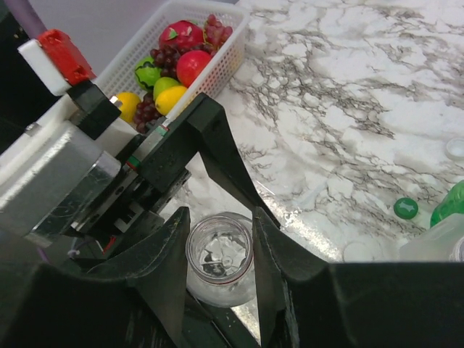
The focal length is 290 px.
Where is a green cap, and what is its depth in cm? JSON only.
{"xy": [407, 208], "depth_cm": 39.8}
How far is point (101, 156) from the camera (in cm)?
10.4
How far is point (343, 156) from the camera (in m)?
0.48
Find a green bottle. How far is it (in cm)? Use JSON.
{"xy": [452, 204], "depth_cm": 31.3}
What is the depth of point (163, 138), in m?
0.16
